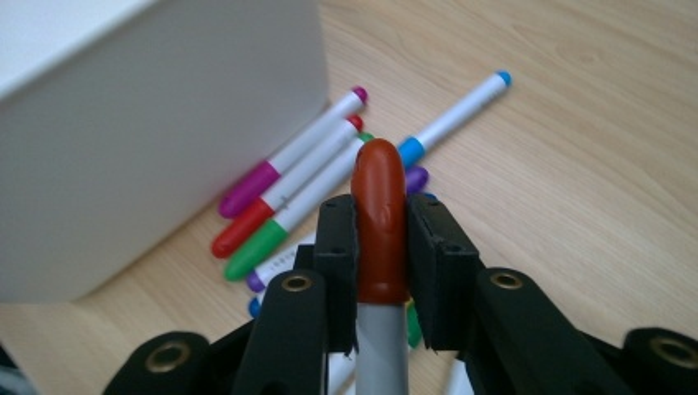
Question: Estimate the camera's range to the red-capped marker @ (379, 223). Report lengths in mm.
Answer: I'd say 92 mm.

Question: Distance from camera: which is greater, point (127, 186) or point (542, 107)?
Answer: Point (542, 107) is further away.

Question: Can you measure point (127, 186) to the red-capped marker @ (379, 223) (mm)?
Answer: Estimated: 139 mm.

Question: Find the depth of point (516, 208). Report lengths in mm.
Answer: I'd estimate 236 mm.

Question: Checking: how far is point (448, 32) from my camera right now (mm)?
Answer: Roughly 291 mm from the viewpoint.

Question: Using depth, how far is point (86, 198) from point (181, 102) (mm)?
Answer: Around 60 mm, point to point.

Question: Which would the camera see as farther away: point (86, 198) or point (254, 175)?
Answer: Point (254, 175), I'd say.

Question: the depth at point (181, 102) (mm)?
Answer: The depth is 159 mm.

